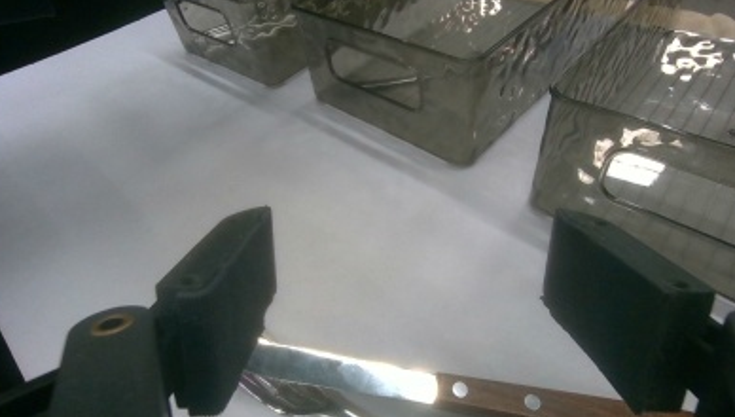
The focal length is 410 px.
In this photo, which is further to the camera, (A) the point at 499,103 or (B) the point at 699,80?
(B) the point at 699,80

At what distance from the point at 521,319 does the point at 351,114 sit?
0.636ft

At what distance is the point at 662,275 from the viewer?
0.068 m

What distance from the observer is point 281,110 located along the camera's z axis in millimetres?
337

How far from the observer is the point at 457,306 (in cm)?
20.4

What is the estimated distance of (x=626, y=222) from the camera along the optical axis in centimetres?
19.8

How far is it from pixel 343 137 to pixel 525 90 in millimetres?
130

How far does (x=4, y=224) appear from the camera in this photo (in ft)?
0.924

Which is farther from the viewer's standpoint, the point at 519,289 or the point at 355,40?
the point at 355,40

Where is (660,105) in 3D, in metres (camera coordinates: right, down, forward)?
(0.207, -0.073, 0.286)

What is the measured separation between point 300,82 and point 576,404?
1.019 feet

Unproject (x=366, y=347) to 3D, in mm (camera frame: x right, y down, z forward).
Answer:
(0, 66, 195)

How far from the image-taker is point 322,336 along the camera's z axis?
7.92 inches

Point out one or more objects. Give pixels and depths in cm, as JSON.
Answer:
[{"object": "wooden-handled knife", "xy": [465, 391], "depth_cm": 16.1}]

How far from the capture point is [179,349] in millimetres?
65

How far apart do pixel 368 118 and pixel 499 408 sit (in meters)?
0.211

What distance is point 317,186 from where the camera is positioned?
0.893 ft

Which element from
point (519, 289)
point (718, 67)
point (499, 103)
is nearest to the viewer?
point (519, 289)
